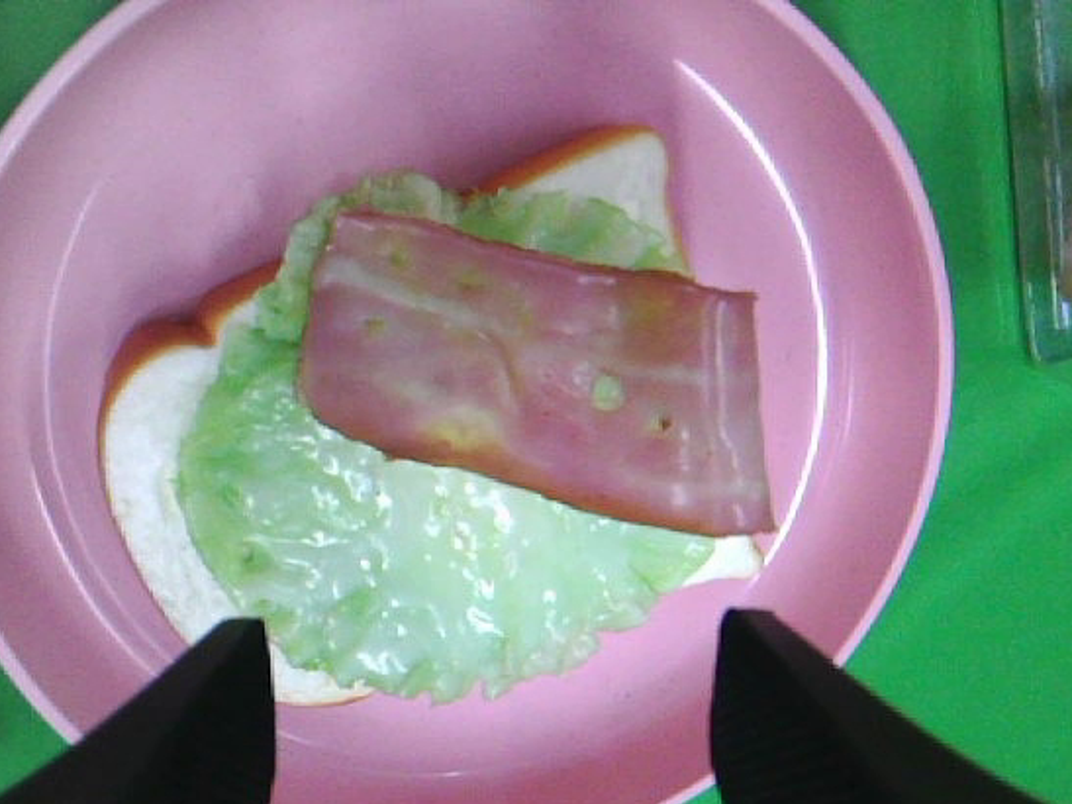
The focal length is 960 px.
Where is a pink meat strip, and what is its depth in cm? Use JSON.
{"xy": [534, 375], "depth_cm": 17.4}
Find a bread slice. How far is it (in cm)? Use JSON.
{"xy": [163, 473], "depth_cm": 19.6}
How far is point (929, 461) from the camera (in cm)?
22.3
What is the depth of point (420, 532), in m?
0.21
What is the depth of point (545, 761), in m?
0.25
